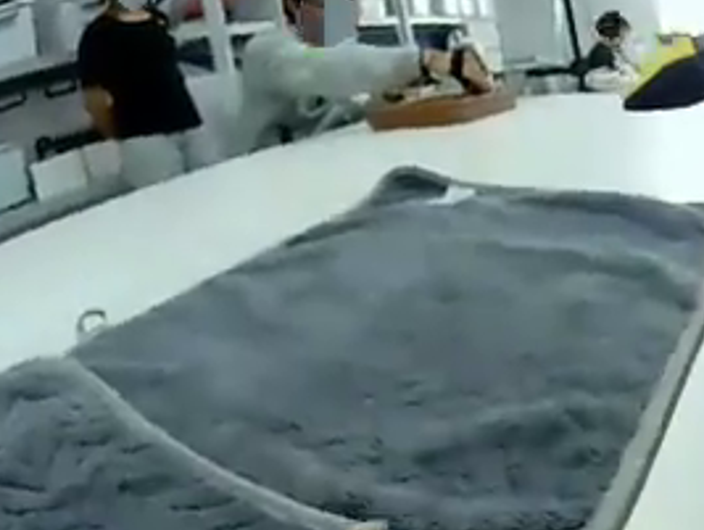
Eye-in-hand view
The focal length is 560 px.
does point 528,341 sit further than 400 mm away from the lens
Return a boolean. false
What's the z-distance of point 502,206 from the camera? Close to 474 mm.
Depth reading at point 446,504? 159 mm or so.
Which has the larger depth value, point 515,365 or point 143,228? Point 143,228, I'd say.
